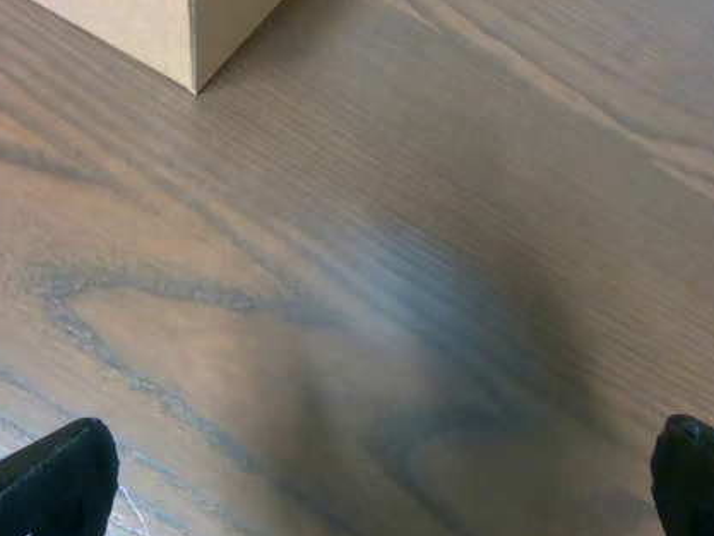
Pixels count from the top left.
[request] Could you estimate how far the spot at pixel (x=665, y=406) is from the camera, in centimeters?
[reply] Somewhere near 25.0 cm.
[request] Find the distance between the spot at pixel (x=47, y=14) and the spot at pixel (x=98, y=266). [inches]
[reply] 5.0 in or so.
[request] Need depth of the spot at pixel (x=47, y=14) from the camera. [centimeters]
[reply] That's 25.4 cm.
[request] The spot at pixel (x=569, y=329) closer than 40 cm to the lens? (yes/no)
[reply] yes
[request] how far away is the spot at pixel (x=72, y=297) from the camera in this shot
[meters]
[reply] Depth: 0.211 m.
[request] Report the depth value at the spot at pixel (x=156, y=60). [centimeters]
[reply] The spot at pixel (x=156, y=60) sits about 24.9 cm away.
